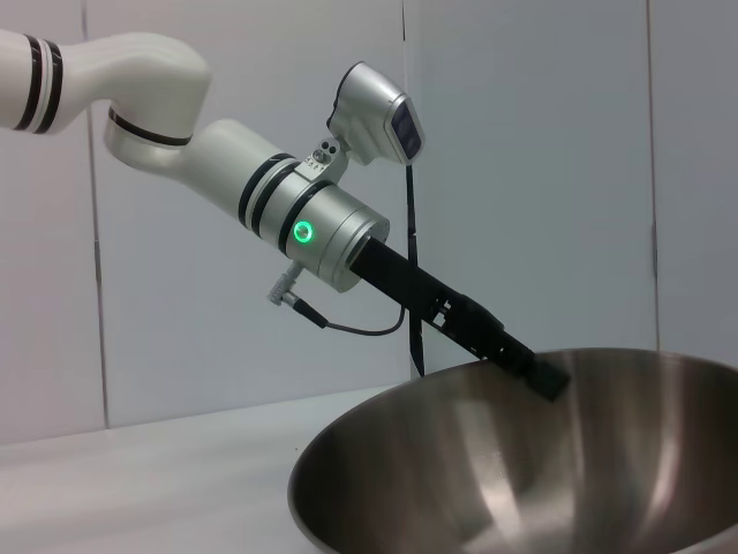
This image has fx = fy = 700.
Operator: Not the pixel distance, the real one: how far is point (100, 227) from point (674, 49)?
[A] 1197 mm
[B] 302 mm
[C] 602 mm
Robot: C
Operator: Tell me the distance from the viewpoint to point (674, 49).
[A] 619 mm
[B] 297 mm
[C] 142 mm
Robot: A
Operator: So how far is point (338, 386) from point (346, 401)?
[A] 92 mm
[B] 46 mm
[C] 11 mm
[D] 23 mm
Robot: B
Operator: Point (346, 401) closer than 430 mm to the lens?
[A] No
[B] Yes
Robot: A
